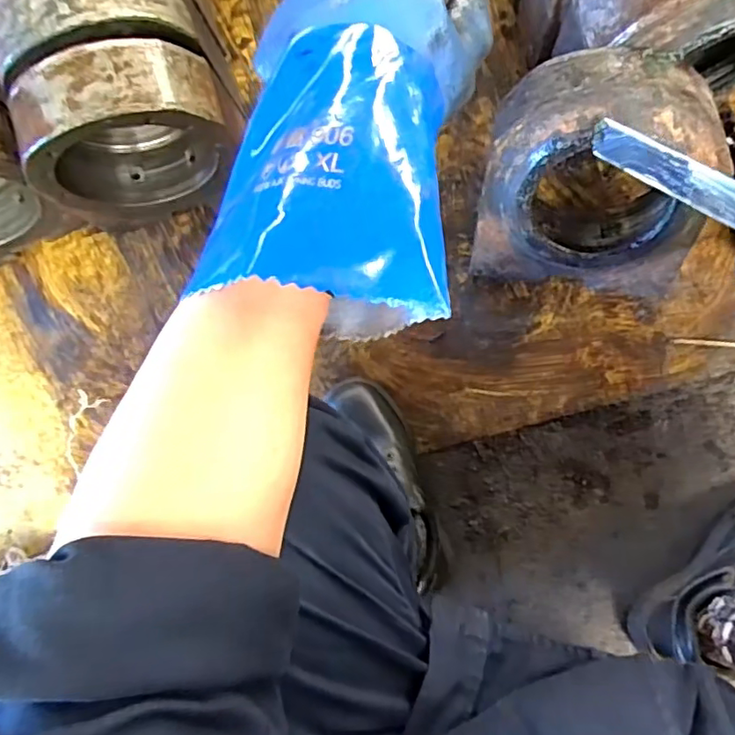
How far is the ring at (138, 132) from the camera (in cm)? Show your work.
Opposite edges: (10, 120), (242, 120)
True size ≈ 25.6 cm
Size in pixels = 242 - 10 = 232 px
Focal length ≈ 580 px
Depth = focal length · true size / size in pixels = 580 · 25.6 / 232 = 64.0 cm
